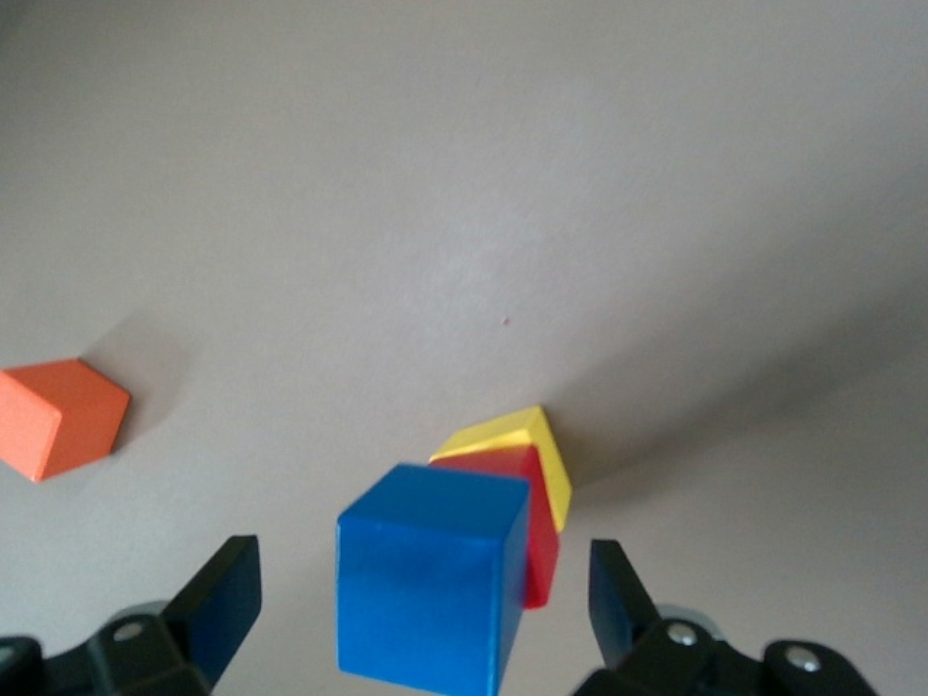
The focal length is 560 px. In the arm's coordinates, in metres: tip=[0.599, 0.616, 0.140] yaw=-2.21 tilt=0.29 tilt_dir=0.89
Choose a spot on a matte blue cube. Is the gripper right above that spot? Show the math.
Matte blue cube: pixel (431, 586)
Going straight down, the gripper lands at: (430, 554)
Gap right in the picture: about 0.005 m
Gap up in the picture: about -0.001 m
Picture right, in the arm's axes = (cos(yaw), sin(yaw)) = (cos(-2.21), sin(-2.21)) = (-0.597, -0.803)
Picture up, in the arm's axes = (-sin(yaw), cos(yaw)) = (0.803, -0.597)
Move = gap right * picture right + gap up * picture up = 0.005 * (-0.597, -0.803) + (-0.001) * (0.803, -0.597) = (-0.004, -0.003) m
Goal = tip + move = (0.599, 0.616) + (-0.004, -0.003) = (0.595, 0.613) m
Distance to move = sqrt((-0.004)^2 + (-0.003)^2) = 0.005 m
Lined up (within 0.02 m)? 0.005 < 0.02, so yes
